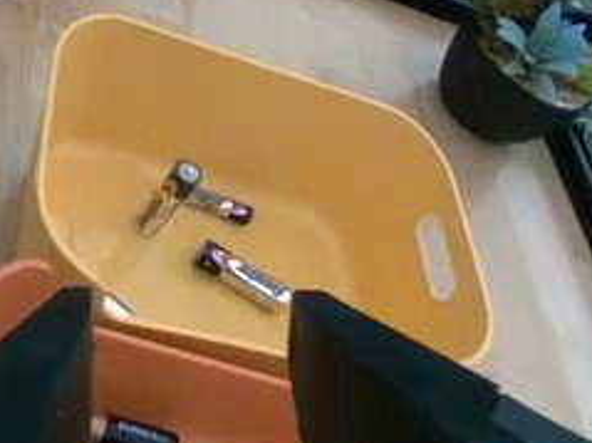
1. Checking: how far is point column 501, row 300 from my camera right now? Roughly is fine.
around 51cm
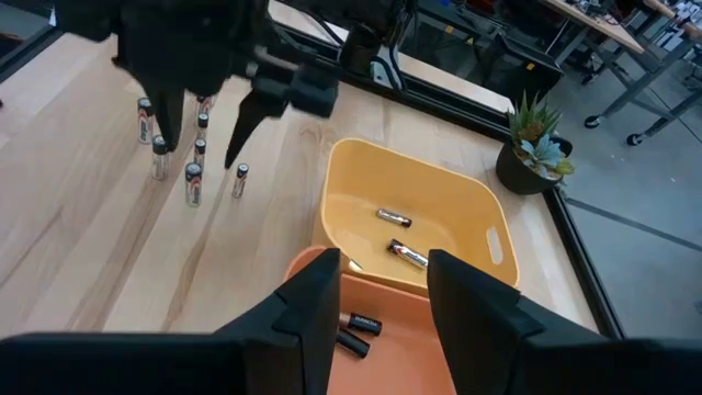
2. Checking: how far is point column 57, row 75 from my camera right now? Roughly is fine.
around 37cm
